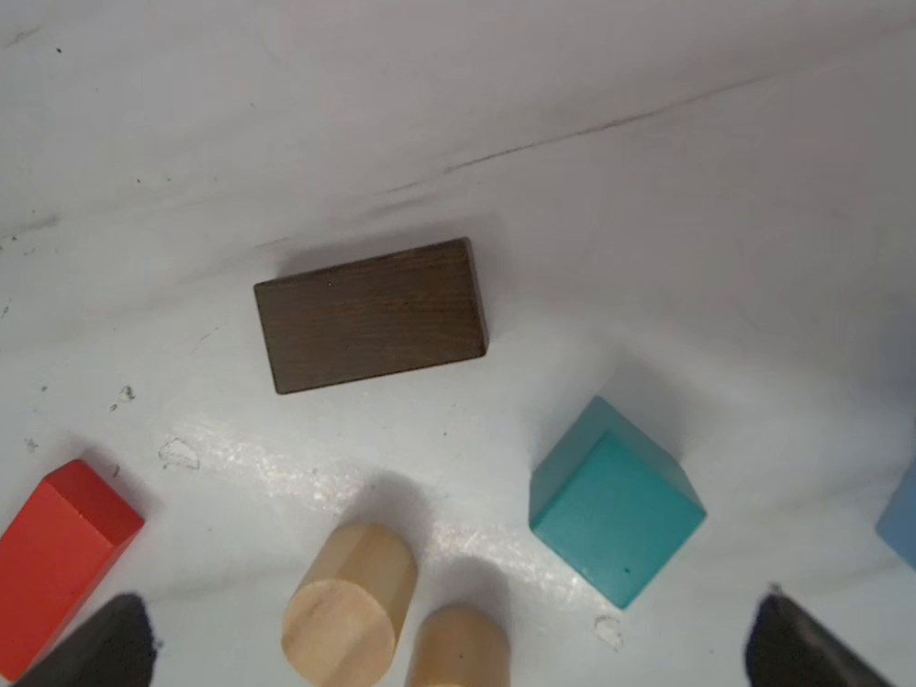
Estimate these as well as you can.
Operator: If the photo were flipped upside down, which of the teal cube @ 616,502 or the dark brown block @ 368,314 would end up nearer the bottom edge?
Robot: the dark brown block
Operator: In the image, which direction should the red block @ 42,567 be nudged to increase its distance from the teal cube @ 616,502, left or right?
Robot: left
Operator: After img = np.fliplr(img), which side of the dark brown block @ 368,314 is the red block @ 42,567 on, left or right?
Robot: right
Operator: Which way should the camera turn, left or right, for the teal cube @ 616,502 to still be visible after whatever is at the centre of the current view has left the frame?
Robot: right
